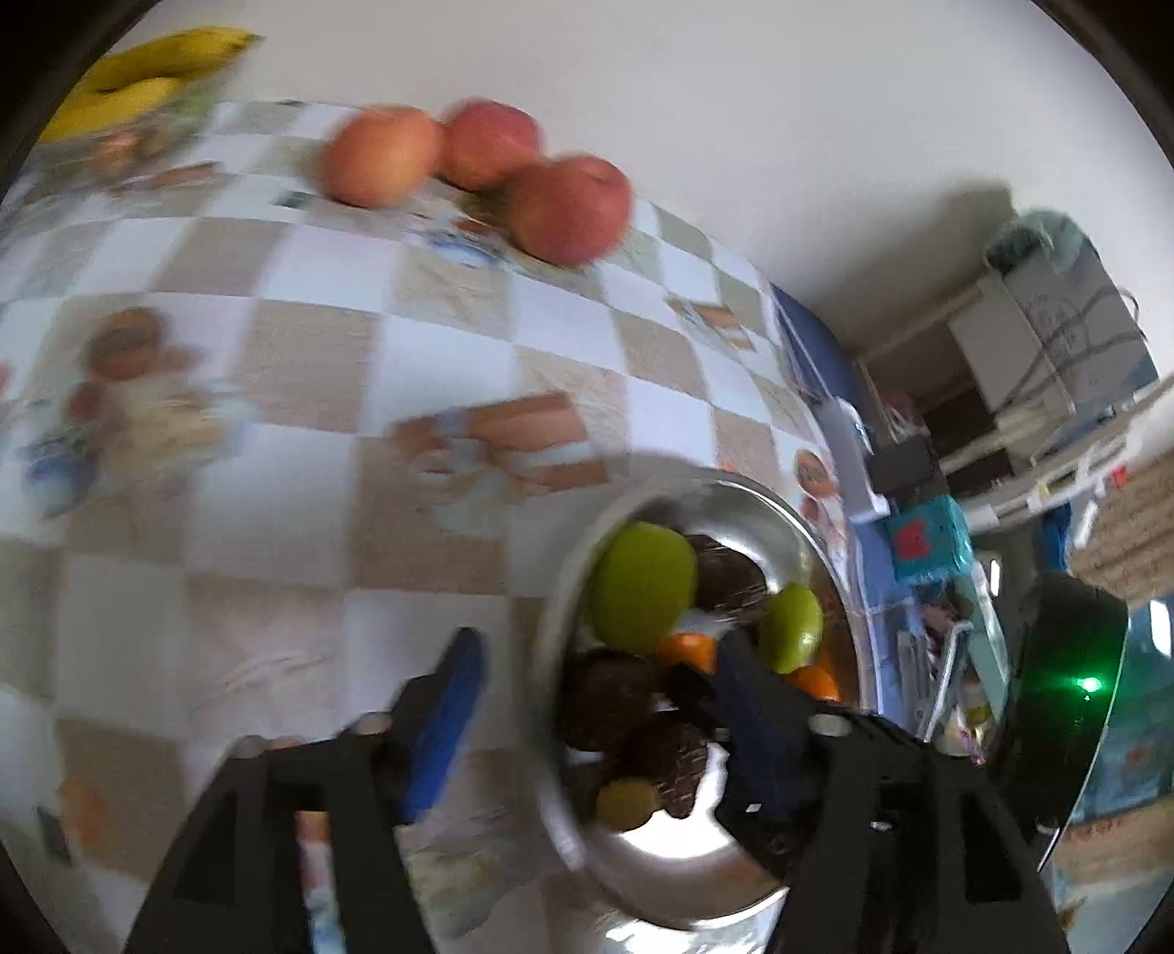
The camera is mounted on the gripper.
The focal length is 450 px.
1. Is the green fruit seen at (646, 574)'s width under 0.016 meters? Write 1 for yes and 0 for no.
0
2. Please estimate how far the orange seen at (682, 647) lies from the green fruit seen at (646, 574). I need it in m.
0.044 meters
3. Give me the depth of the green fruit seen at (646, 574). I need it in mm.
170 millimeters
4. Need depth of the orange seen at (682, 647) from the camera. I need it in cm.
18.8 centimeters
